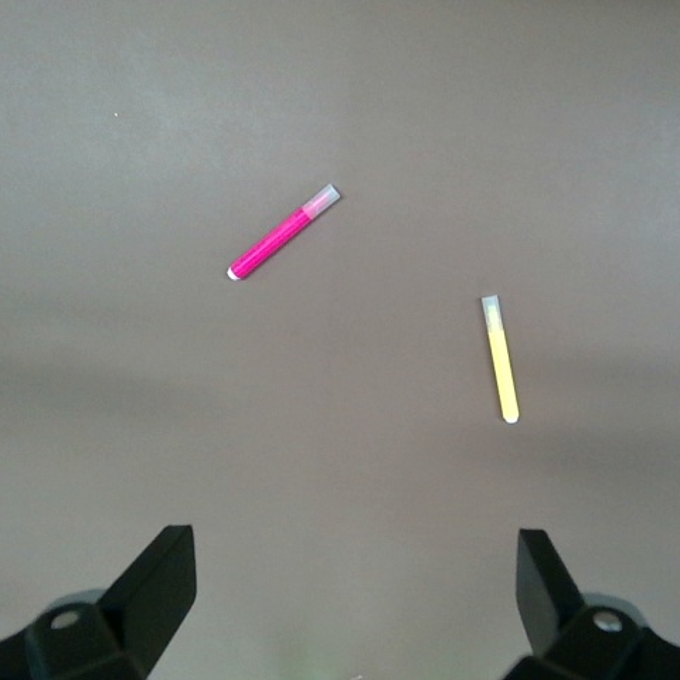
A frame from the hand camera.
Q1. Where the magenta pen located at (284, 234) is the reference, is the yellow pen located at (502, 359) right or left of it in the photo?
A1. right

Q2. To get to the yellow pen located at (502, 359), what vertical direction in the photo does the magenta pen located at (284, 234) need to move in?
A2. down

